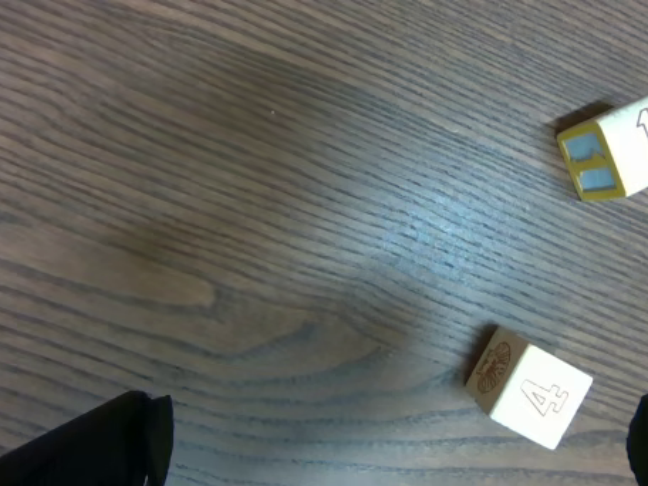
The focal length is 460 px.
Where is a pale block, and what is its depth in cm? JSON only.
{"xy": [527, 388], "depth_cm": 16.2}
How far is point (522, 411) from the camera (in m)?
0.163
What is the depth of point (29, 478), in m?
0.067
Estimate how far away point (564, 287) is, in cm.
19.4
